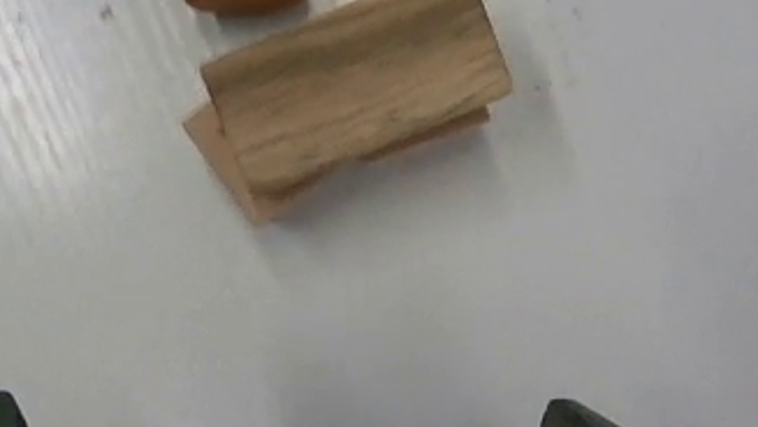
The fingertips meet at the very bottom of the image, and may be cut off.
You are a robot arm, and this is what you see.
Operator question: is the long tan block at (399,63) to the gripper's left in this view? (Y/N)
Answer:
N
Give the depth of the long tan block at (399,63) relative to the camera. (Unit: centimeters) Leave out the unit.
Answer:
18.8
